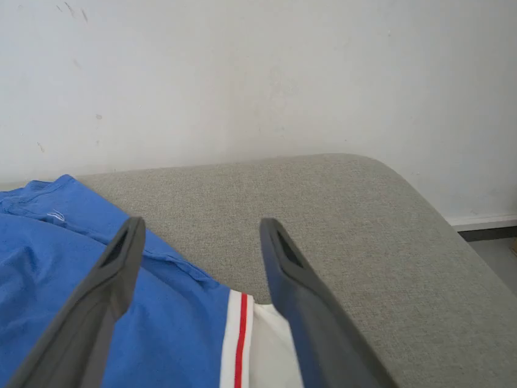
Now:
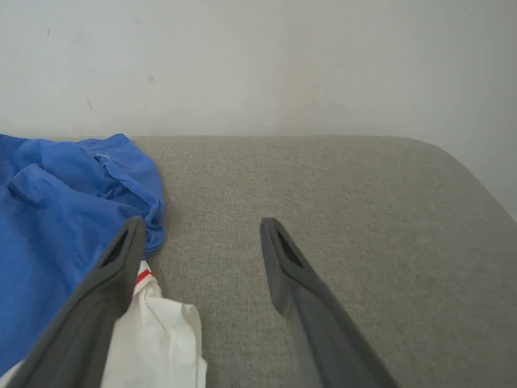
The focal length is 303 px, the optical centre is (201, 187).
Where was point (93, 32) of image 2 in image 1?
[36, 77]
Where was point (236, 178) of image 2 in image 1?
[181, 211]
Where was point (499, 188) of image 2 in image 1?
[442, 190]
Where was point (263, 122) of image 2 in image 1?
[214, 149]
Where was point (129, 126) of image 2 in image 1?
[83, 164]
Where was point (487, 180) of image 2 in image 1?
[430, 183]
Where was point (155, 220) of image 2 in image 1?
hidden
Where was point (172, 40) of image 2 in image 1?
[115, 80]
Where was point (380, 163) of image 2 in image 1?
[319, 182]
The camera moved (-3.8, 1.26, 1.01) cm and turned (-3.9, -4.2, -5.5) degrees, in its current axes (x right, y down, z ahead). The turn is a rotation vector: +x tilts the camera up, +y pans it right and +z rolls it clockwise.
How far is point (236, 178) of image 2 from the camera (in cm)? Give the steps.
Match in image 1: (181, 211)
Lens distortion: small
With the camera's turn undone = (181, 211) rotated by (3.9, 4.2, 5.5) degrees = (202, 189)
Parallax in x = 202 - 236 = -34 px
Pixels from centre = 202 - 201 = 1 px
Depth = (focal length × move right - pixels from centre × move ahead) / parallax = (303 × (-3.8) - 1 × 1.01) / (-34) = (-1151.4 - 1.01) / (-34) = -1152.41 / (-34) = 33.9 cm
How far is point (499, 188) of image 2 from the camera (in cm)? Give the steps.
Match in image 1: (442, 190)
Lens distortion: too large to triangulate
Depth by eye ≈ 57.4 cm
